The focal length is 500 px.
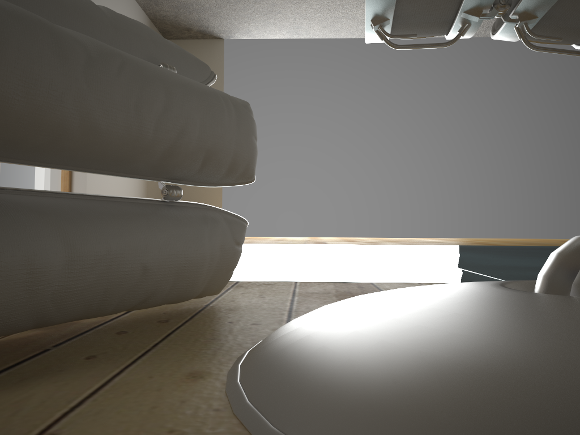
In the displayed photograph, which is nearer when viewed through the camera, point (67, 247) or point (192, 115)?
point (67, 247)

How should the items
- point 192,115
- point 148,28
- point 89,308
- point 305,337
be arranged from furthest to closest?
point 148,28 → point 192,115 → point 89,308 → point 305,337

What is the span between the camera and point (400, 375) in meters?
0.26

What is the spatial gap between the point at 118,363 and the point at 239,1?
5.28 meters

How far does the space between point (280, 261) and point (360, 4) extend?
4294mm

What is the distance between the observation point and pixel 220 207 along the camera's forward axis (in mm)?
6132

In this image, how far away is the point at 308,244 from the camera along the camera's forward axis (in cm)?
332

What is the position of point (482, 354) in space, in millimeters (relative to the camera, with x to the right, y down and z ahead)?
(100, 79, 261)

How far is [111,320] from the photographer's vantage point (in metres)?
0.60

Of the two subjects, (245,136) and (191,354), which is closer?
(191,354)

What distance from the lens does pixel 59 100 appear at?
41 cm

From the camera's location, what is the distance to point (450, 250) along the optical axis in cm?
258

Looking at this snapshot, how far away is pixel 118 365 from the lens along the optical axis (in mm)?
407

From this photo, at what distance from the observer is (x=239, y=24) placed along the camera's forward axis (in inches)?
228

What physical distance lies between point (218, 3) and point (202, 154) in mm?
5099

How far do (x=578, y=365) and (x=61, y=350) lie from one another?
0.41 metres

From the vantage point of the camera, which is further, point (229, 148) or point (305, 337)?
point (229, 148)

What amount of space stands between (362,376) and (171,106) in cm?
37

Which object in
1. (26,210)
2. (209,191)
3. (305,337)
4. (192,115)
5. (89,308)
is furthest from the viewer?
(209,191)

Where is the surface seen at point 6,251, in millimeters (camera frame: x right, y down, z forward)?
(-223, 38, 396)

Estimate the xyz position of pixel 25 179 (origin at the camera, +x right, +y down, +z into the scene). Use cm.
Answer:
(-182, -16, 345)

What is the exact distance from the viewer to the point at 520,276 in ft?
3.89

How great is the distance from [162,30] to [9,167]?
327 cm
